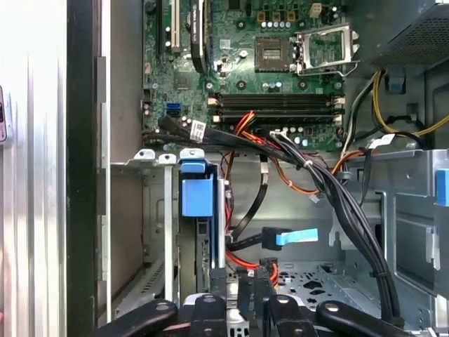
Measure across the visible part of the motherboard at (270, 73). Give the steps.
Real size ≈ 24.2 cm
Opposite edges: (143, 71), (344, 75)
Apparent size = √((344 - 143)² + (75 - 71)²) = 201 px
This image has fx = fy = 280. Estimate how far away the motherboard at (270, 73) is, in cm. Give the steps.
Depth = focal length × real size / apparent size = 280 × 24.2 / 201 = 33.7 cm
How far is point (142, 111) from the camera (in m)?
0.332
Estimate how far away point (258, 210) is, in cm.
35.4
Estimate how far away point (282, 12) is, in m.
0.339
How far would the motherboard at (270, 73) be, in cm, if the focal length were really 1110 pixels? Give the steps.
Depth = focal length × real size / apparent size = 1110 × 24.2 / 201 = 133.6 cm
